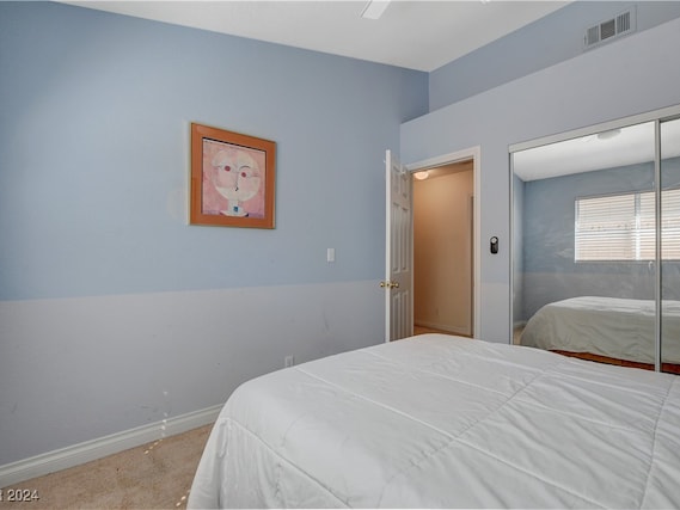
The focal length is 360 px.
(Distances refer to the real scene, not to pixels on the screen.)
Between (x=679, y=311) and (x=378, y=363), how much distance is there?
1.78 m

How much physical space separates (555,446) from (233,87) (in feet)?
8.85

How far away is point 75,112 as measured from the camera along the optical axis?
2.01 m

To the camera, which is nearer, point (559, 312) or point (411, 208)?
point (559, 312)

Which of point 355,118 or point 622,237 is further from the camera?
point 355,118

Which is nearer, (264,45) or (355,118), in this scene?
(264,45)

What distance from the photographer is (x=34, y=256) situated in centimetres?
192

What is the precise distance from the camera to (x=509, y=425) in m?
0.94

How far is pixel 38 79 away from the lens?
192 cm

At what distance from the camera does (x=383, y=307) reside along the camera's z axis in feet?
11.2

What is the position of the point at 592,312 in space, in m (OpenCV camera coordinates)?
(1.63, 0.37, 2.26)

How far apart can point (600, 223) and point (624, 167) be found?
1.17 ft

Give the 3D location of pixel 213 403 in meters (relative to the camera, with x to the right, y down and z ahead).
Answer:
(-0.87, 1.02, 2.52)

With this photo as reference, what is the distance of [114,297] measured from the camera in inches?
83.9

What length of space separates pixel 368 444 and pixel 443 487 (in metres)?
0.20

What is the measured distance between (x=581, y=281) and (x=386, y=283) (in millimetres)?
1322

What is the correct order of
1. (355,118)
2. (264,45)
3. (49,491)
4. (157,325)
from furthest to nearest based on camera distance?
(355,118) > (264,45) > (157,325) > (49,491)

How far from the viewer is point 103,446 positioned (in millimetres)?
2112

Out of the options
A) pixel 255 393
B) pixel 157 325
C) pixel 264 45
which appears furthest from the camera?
pixel 264 45

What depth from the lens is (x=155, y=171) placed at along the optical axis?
226 centimetres

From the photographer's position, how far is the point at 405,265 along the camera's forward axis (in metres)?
3.32

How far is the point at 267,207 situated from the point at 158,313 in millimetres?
1017

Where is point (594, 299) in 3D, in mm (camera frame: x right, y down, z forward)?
(1638, 284, 2253)
